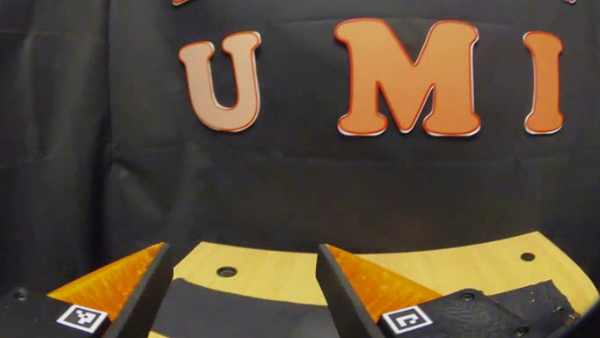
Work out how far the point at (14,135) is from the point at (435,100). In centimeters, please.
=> 110
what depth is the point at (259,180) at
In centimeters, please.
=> 82
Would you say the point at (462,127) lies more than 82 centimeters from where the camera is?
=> no
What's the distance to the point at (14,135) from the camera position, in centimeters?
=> 46
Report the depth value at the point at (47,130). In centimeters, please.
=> 57
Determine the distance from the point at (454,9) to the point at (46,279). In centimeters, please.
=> 142
